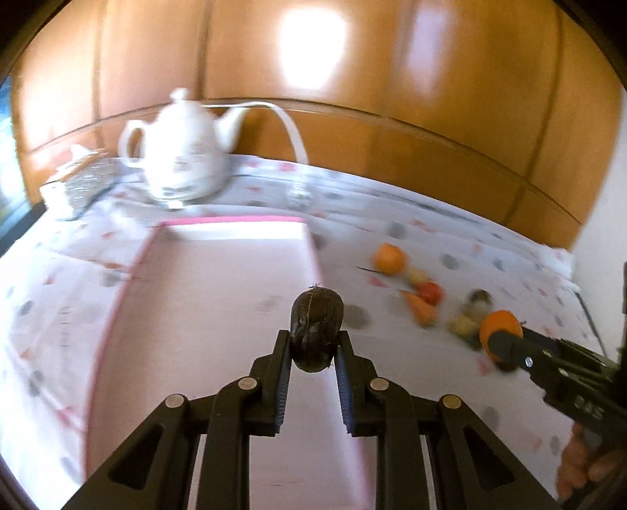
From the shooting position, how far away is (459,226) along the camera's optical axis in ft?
1.385

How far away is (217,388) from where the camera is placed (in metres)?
0.158

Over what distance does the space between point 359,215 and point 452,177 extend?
0.270 metres

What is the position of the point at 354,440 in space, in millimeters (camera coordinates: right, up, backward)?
(27, -104, -121)

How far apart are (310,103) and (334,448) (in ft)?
1.666

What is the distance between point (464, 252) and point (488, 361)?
207mm

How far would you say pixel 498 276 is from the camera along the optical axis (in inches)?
13.17

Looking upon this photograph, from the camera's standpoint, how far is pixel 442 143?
0.386 meters

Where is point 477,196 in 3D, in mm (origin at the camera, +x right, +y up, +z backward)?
(384, 177, -439)

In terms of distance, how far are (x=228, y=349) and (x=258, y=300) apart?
6.0cm

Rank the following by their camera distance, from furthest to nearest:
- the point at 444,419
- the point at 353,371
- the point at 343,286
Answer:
the point at 343,286
the point at 353,371
the point at 444,419

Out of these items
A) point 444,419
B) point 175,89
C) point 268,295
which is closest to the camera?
point 444,419

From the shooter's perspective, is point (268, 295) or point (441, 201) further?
point (441, 201)

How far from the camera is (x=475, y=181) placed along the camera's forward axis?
0.418 m

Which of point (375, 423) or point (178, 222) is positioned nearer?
point (375, 423)

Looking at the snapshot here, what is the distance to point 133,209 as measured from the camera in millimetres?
321

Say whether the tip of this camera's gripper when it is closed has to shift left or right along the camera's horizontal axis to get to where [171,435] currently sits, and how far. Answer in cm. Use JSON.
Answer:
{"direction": "left", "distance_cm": 3.9}

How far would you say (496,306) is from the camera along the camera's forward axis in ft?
0.925

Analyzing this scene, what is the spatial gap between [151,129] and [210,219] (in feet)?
0.687

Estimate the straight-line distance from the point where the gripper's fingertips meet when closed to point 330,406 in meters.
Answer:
0.074

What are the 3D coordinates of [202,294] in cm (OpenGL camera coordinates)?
(-10.8, -2.1, -22.1)

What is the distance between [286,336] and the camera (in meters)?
0.111

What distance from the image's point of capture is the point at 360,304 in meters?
0.244

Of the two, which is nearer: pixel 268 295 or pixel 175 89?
pixel 268 295

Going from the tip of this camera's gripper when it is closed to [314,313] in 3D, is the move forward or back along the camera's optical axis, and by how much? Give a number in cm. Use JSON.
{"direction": "back", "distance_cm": 2.5}

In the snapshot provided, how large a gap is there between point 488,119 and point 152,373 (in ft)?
2.162

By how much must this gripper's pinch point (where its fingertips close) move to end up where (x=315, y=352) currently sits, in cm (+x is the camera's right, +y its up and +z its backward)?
(0.2, -0.1, 2.6)
